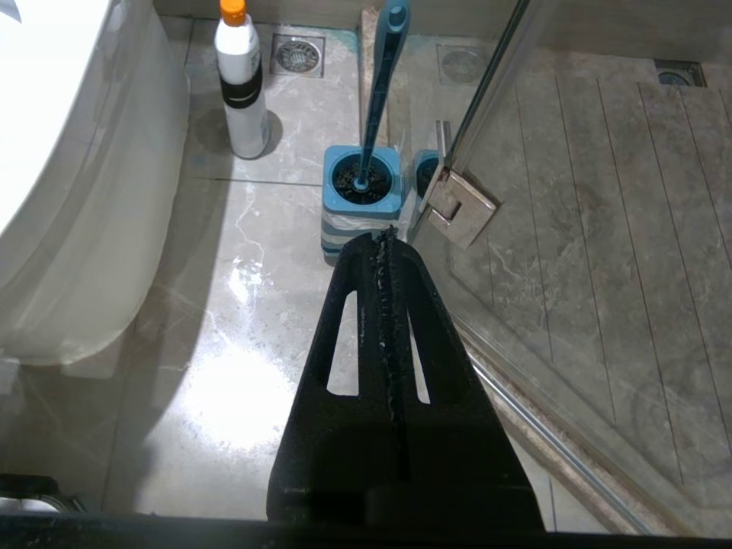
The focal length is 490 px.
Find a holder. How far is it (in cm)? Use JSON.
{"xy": [361, 197], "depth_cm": 63.8}
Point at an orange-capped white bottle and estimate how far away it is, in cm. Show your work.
Pixel: (241, 84)
Opposite edges: (219, 81), (263, 75)
Size in the image = √((263 − 219)² + (81 − 75)²) = 44 px
Physical size ≈ 6.4 cm
Depth = focal length × physical size / size in the image = 490 × 6.4 / 44 = 71.3 cm
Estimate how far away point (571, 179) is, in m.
0.371
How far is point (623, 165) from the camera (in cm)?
33.7
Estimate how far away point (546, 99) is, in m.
0.337
